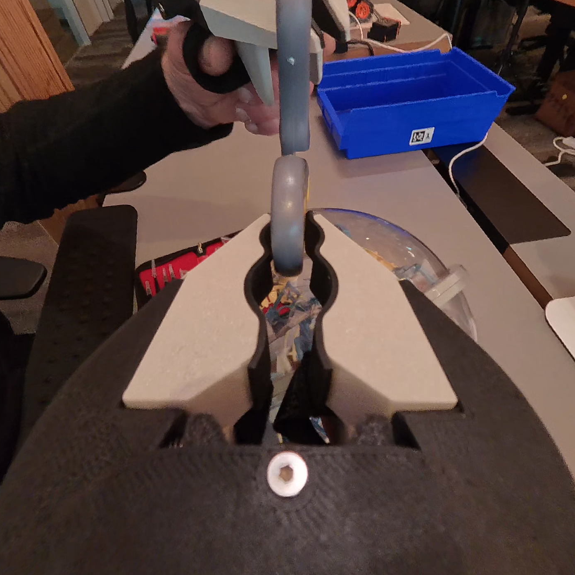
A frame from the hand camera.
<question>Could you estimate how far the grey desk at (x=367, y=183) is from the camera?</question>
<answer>around 54.6 centimeters</answer>
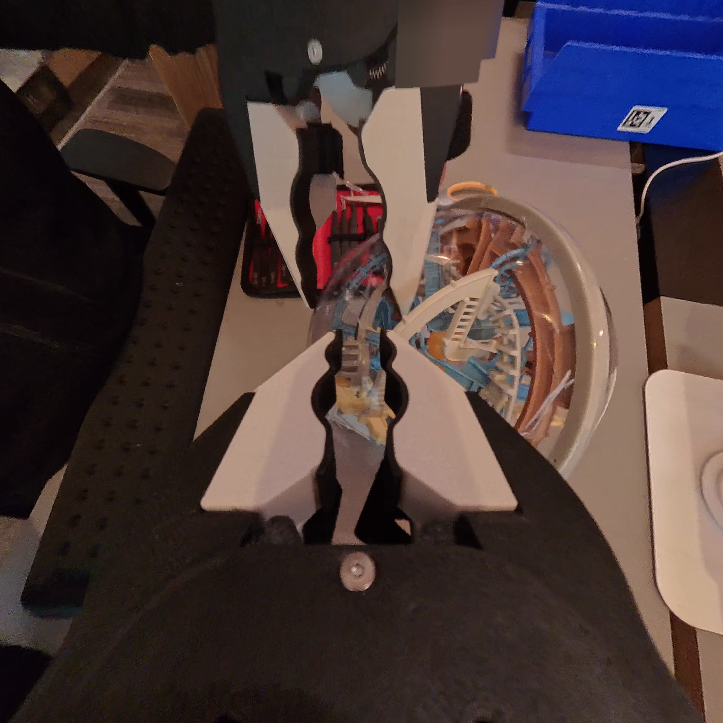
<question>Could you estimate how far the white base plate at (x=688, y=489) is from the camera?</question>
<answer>around 28.3 centimeters</answer>
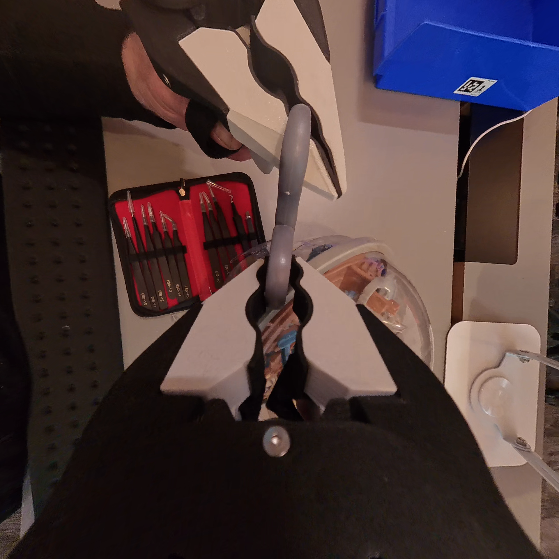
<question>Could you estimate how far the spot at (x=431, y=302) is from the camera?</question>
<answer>around 36.2 centimeters</answer>
